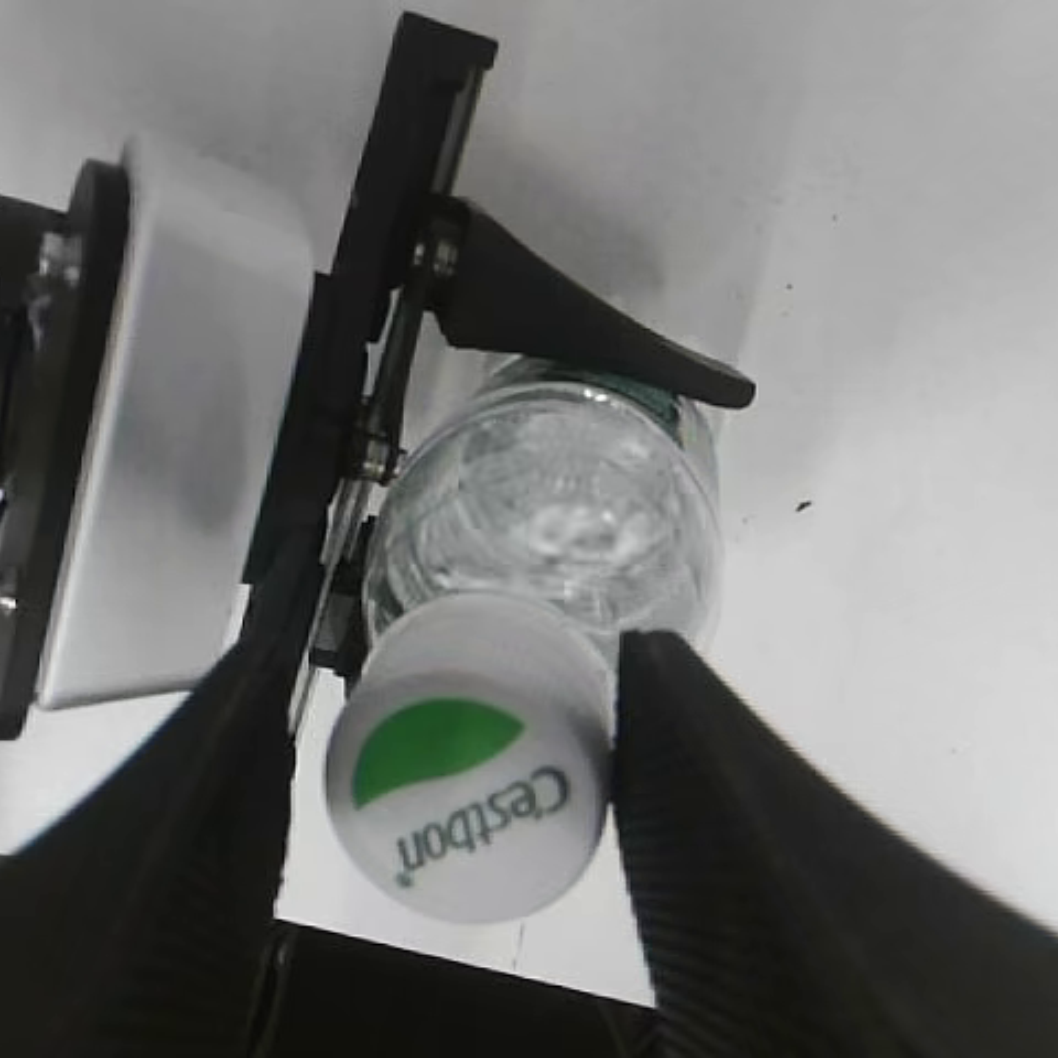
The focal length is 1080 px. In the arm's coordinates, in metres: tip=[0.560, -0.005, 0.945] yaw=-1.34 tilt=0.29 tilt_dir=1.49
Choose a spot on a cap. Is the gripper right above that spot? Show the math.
Cap: at (463, 790)
Where the gripper would land: (454, 714)
Gap right in the picture ~ 0.004 m
Gap up in the picture ~ -0.001 m
Picture right, in the arm's axes = (cos(yaw), sin(yaw)) = (cos(-1.34), sin(-1.34)) = (0.229, -0.973)
Picture up, in the arm's axes = (-sin(yaw), cos(yaw)) = (0.973, 0.229)
Move = gap right * picture right + gap up * picture up = 0.004 * (0.229, -0.973) + (-0.001) * (0.973, 0.229) = (0.000, -0.004) m
Goal = tip + move = (0.560, -0.005) + (0.000, -0.004) = (0.560, -0.009) m
Distance to move = sqrt(0.000**2 + (-0.004)**2) = 0.004 m
Lined up (within 0.02 m)? 0.004 < 0.02, so yes
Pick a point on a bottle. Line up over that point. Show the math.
Bottle: at (569, 497)
Where the gripper would land: (454, 714)
Gap right in the picture ~ 0.004 m
Gap up in the picture ~ 0.006 m
Picture right, in the arm's axes = (cos(yaw), sin(yaw)) = (cos(-1.34), sin(-1.34)) = (0.229, -0.973)
Picture up, in the arm's axes = (-sin(yaw), cos(yaw)) = (0.973, 0.229)
Move = gap right * picture right + gap up * picture up = 0.004 * (0.229, -0.973) + 0.006 * (0.973, 0.229) = (0.007, -0.003) m
Goal = tip + move = (0.560, -0.005) + (0.007, -0.003) = (0.567, -0.008) m
Distance to move = sqrt(0.007**2 + (-0.003)**2) = 0.008 m
Lined up before moving (within 0.02 m)? 0.008 < 0.02, so yes
